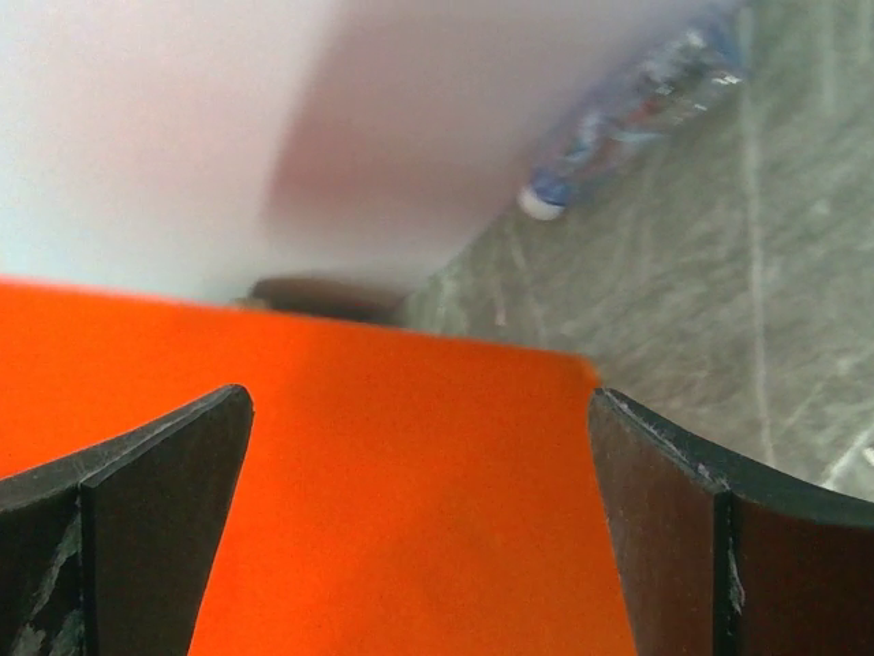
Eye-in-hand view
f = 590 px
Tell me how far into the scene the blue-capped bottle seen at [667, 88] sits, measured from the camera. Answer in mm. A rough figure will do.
338 mm.
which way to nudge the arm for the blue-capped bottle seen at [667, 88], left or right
Right.
